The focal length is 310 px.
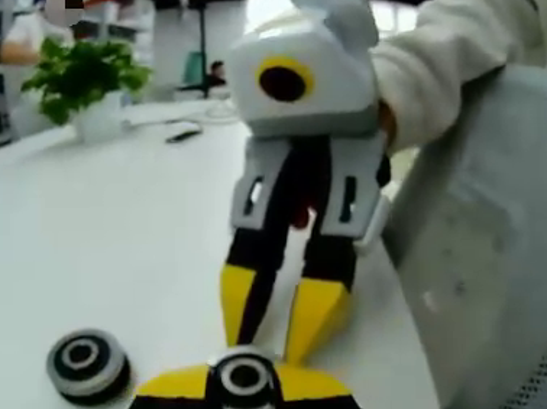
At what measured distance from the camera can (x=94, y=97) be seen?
2.086 ft

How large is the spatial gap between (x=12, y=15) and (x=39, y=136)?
1.681 m

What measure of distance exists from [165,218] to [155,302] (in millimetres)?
127

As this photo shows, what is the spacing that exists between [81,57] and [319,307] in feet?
2.584

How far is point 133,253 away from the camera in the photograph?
0.232 meters

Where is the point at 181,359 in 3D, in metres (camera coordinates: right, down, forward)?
(-0.047, 0.081, 0.142)

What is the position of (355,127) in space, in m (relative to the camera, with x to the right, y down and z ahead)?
(0.045, -0.042, 0.160)

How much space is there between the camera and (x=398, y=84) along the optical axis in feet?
0.691

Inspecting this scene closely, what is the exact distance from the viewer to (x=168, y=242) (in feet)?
0.828

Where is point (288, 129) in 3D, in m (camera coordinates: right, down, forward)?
(0.010, -0.044, 0.178)

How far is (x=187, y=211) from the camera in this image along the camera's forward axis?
309 millimetres

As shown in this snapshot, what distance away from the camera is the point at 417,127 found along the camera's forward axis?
22.3 cm

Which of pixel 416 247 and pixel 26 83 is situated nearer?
pixel 416 247

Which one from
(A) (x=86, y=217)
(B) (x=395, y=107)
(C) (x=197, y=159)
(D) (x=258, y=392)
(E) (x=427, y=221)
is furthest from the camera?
(C) (x=197, y=159)

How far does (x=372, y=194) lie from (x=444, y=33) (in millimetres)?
194

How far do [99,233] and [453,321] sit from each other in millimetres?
311

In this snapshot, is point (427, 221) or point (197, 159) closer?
point (427, 221)

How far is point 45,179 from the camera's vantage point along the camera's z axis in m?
0.421

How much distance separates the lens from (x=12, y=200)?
0.338 m

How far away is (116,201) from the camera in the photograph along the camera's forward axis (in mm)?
332

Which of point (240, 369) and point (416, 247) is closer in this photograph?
point (240, 369)

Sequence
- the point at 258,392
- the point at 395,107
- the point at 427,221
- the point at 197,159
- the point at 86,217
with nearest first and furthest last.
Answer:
the point at 258,392, the point at 395,107, the point at 427,221, the point at 86,217, the point at 197,159

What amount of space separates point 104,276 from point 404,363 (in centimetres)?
21.0
